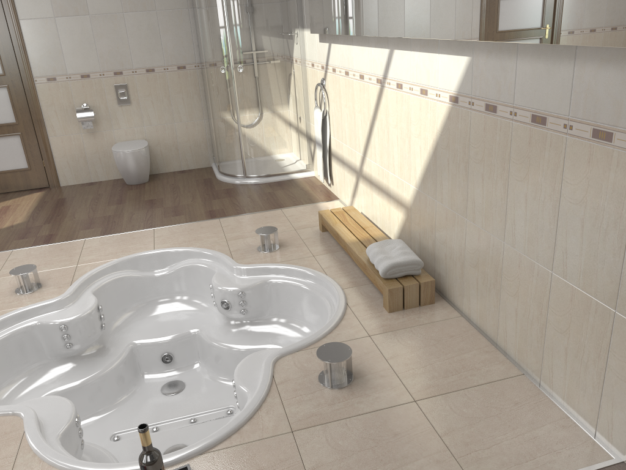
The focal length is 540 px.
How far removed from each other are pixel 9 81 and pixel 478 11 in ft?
15.2

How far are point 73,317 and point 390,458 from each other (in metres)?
2.03

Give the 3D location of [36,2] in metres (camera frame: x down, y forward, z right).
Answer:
(-2.09, 4.89, -2.50)

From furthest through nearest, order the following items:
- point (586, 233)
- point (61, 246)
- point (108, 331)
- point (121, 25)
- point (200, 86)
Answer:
1. point (200, 86)
2. point (121, 25)
3. point (61, 246)
4. point (108, 331)
5. point (586, 233)

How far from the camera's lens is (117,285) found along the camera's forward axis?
11.6 feet

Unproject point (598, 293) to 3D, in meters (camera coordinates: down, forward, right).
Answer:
(0.19, 1.78, 0.94)

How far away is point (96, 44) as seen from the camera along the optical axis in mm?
5138

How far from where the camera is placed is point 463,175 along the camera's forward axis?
2504mm

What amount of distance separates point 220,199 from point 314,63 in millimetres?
1415

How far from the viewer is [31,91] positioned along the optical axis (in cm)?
511

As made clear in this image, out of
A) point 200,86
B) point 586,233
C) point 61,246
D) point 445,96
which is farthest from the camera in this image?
point 200,86

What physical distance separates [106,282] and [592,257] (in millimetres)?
2820

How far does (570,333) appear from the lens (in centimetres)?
195

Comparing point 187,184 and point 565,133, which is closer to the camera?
point 565,133

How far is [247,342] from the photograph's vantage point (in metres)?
3.33

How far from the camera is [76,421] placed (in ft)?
7.51

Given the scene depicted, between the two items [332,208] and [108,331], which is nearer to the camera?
[108,331]

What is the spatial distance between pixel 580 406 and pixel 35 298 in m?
2.90

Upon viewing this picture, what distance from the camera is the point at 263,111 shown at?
4.91 meters

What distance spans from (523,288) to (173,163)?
4.33 meters

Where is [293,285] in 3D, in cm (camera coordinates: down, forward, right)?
(31, 328, -12)

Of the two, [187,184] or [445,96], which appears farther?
[187,184]

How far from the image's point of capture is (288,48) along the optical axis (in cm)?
477
